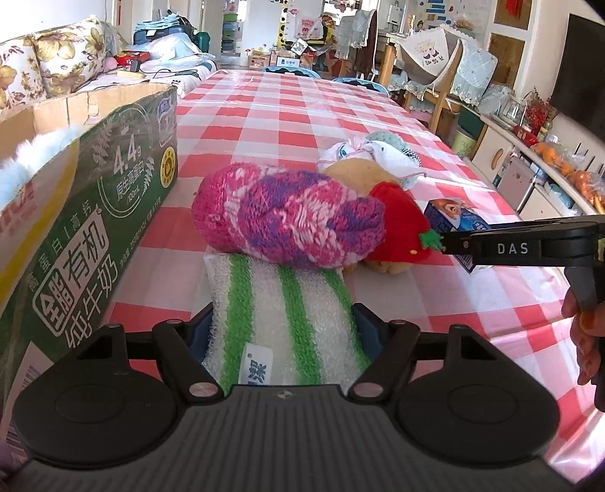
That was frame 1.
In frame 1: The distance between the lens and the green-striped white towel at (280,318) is 5.4 inches.
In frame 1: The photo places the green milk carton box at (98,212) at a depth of 5.2 inches.
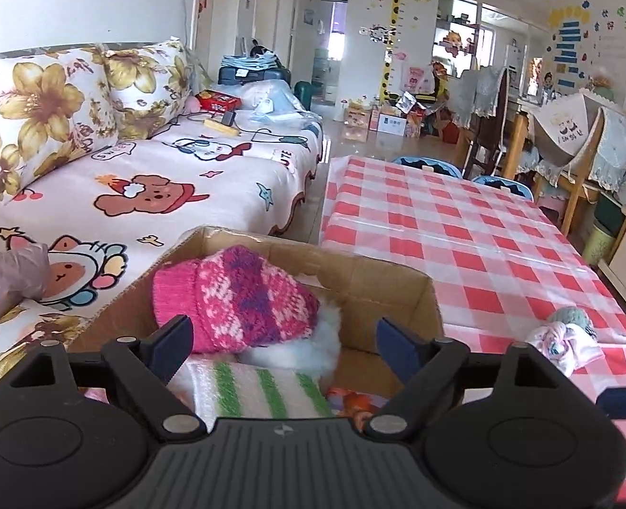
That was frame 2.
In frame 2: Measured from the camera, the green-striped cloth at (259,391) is 7.7 inches away.
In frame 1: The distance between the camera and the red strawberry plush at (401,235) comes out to 6.9 inches.
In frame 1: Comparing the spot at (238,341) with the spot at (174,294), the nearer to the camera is the spot at (238,341).
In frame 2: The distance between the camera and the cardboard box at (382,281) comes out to 11.3 inches.
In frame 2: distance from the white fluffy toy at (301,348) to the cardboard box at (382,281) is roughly 3.6 inches
